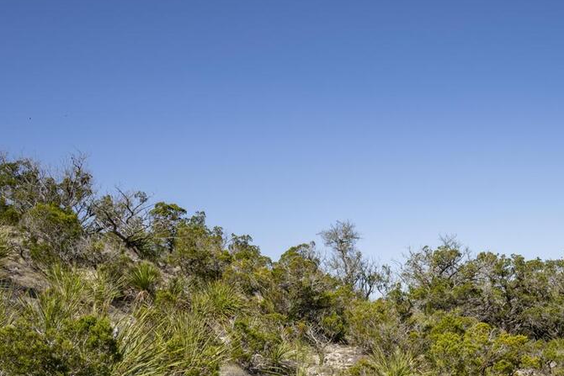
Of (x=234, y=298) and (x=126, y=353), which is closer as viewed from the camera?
(x=126, y=353)

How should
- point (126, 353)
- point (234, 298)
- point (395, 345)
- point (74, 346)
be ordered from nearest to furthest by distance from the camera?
point (74, 346) → point (126, 353) → point (395, 345) → point (234, 298)

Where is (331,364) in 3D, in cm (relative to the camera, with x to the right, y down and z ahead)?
(108, 381, 985)

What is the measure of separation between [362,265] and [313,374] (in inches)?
304

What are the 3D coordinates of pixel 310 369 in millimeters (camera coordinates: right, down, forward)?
(594, 3635, 9176)

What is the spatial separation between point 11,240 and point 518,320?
46.7 feet

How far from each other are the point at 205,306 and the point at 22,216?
7572 millimetres

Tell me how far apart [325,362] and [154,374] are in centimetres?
501

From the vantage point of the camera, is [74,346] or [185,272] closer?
[74,346]

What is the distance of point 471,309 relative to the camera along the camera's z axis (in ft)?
44.8

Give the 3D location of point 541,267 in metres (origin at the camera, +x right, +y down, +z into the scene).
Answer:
(8.47, 2.60, 14.67)

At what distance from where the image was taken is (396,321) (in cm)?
1036

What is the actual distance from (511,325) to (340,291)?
5.37m

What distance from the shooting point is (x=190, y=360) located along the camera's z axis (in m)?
6.01

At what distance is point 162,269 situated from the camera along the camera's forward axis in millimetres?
15850

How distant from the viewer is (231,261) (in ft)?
49.8

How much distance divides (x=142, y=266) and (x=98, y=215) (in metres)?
5.43

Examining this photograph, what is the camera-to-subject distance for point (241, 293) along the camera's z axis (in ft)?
42.8

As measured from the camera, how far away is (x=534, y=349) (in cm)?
1112

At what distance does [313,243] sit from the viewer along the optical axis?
50.7 feet

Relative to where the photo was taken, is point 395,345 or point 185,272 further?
point 185,272

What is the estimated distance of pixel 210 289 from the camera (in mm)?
12158

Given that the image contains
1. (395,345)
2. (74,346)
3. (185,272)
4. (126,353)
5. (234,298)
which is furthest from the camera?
(185,272)
